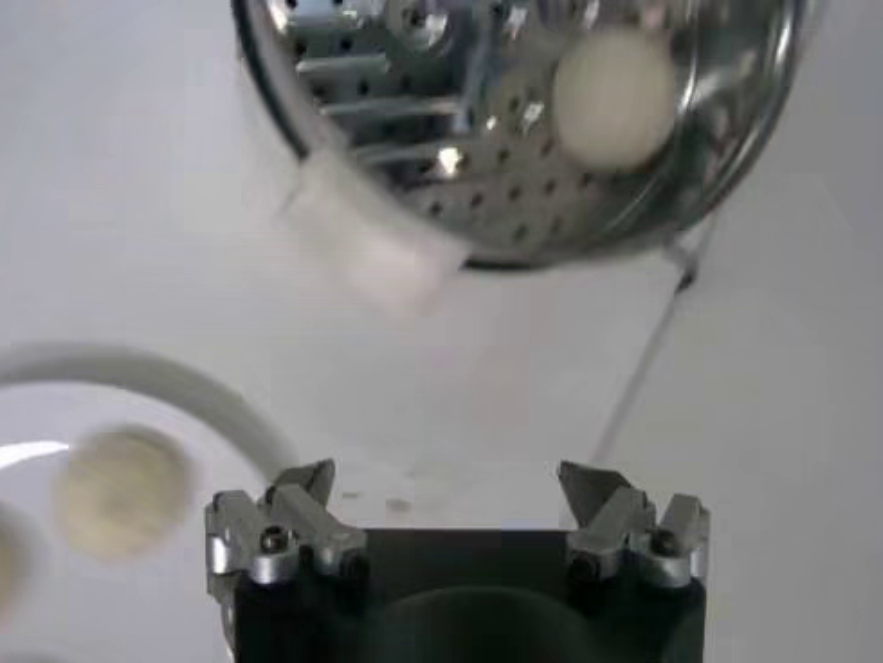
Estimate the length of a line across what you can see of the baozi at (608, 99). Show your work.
Physical size ≈ 6.5 cm
Edge pixels: (552, 99), (673, 99)
Apparent size = 673 - 552 = 121 px
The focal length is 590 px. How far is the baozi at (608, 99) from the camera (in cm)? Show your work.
Depth = focal length · physical size / apparent size = 590 · 6.5 / 121 = 31.7 cm
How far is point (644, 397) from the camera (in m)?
0.546
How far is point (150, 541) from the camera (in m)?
0.402
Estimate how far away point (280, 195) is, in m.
0.443
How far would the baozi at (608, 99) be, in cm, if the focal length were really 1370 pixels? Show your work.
Depth = focal length · physical size / apparent size = 1370 · 6.5 / 121 = 73.6 cm
